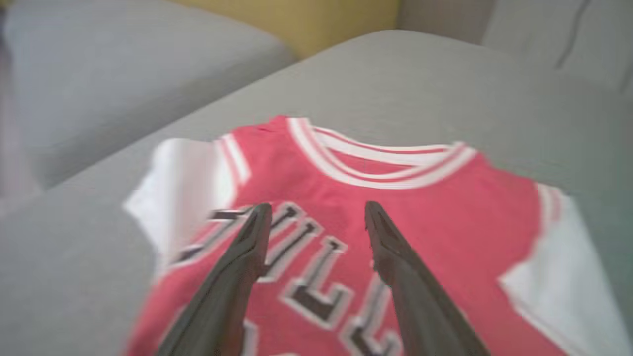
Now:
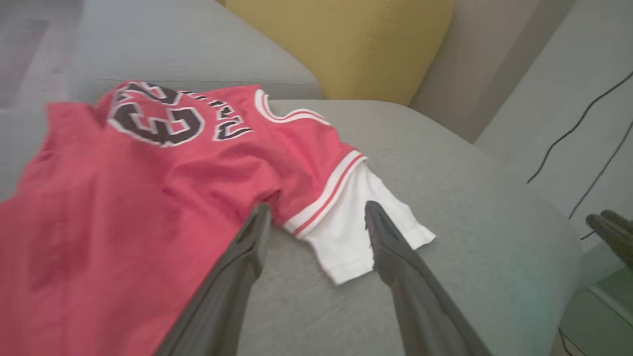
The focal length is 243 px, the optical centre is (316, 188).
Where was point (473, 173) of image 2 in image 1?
[509, 89]
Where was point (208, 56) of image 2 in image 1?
[150, 67]
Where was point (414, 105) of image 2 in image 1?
[403, 21]
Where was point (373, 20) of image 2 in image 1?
out of view
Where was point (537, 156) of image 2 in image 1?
[566, 28]
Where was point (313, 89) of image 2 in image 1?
[281, 53]
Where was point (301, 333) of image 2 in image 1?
out of view
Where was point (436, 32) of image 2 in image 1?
out of view
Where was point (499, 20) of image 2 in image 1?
out of view
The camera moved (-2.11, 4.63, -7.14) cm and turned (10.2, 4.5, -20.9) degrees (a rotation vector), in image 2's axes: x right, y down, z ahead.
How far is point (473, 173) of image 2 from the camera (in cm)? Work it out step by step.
Match in image 1: (509, 89)
Lens distortion: too large to triangulate
Depth ≈ 40.5 cm
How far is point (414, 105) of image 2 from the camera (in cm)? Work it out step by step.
Match in image 1: (403, 21)
Lens distortion: small
Corrected for the turn = (403, 21) rotated by (-10.2, -4.5, 20.9) degrees = (416, 114)
Parallax in y = 114 − 105 = 9 px, too small to triangulate
Depth ≈ 85.7 cm
